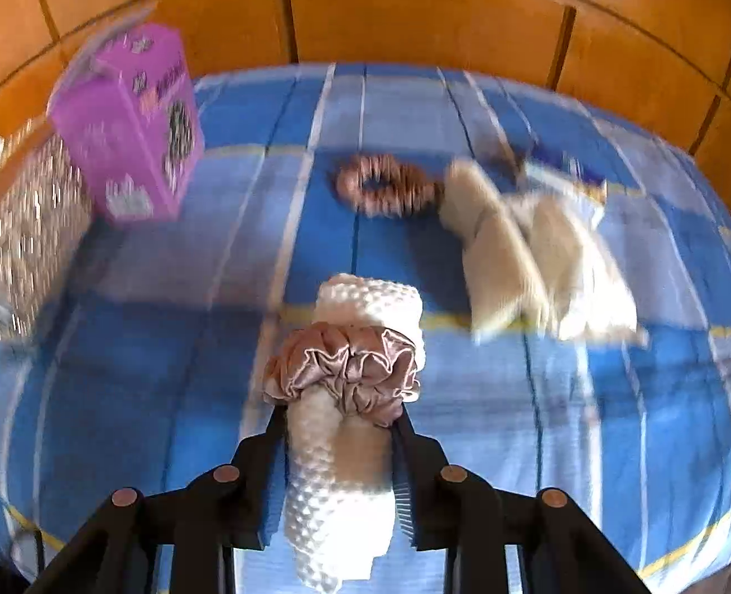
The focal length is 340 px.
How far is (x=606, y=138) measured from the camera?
31.8 centimetres

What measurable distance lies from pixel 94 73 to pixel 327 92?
0.248 meters

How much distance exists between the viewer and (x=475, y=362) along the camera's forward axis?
0.164 metres

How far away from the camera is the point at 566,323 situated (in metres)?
0.156

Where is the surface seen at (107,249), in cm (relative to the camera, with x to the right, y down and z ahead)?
(-18.6, -3.8, 19.6)

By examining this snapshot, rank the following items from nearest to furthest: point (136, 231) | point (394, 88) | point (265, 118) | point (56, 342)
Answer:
point (56, 342) < point (136, 231) < point (265, 118) < point (394, 88)

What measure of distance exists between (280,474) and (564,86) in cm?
58.7

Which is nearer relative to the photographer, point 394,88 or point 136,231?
point 136,231

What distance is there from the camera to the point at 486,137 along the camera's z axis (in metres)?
0.281

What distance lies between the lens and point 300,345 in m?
0.107

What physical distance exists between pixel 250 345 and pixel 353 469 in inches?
3.59

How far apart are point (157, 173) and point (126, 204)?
3.8cm

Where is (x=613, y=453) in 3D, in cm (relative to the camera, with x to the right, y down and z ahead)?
(13.5, 8.0, 13.4)

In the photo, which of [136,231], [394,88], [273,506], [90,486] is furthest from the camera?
[394,88]

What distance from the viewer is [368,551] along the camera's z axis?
9.0 cm

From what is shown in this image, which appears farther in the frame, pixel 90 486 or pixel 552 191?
pixel 552 191

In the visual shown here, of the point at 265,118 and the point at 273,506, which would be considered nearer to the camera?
the point at 273,506

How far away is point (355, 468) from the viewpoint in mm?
98

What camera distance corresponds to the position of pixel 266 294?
182 mm

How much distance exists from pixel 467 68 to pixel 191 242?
43.7cm

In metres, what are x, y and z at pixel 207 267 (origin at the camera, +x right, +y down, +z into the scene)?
(-0.095, -0.019, 0.192)

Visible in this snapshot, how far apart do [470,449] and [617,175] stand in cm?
32.4

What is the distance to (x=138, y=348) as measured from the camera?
15.8 centimetres
